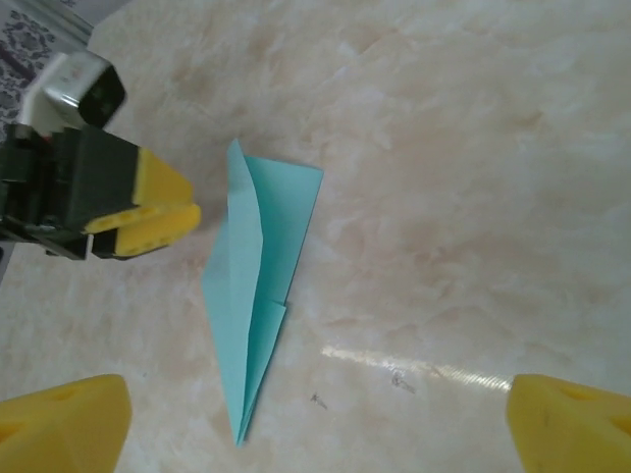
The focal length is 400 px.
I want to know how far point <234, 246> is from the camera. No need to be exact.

Approximately 27 centimeters.

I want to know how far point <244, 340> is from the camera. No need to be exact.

Approximately 26 centimeters.

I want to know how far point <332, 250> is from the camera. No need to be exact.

Approximately 26 centimeters.

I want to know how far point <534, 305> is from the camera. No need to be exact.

Approximately 18 centimeters.

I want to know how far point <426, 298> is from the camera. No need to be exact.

Approximately 21 centimeters.

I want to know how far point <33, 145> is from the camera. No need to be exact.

Approximately 21 centimeters.

